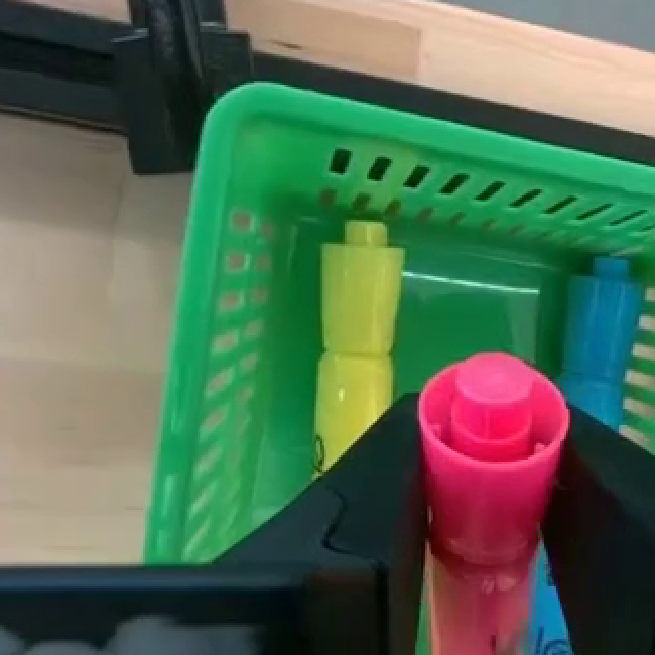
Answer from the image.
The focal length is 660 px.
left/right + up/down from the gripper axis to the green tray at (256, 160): Left by 4.1 cm and up by 4.1 cm.
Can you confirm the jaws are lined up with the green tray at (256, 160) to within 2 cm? No.
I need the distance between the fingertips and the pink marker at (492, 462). 2.5 cm.
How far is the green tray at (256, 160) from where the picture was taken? 11.6 cm.
